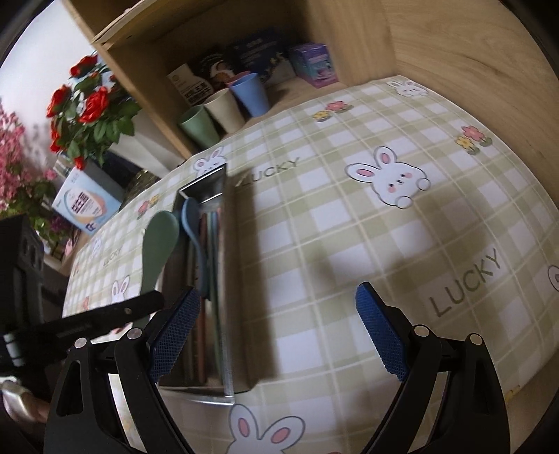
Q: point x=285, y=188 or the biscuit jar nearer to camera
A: No biscuit jar visible.
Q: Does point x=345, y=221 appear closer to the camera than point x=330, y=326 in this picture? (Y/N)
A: N.
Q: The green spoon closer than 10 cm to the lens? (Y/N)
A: N.
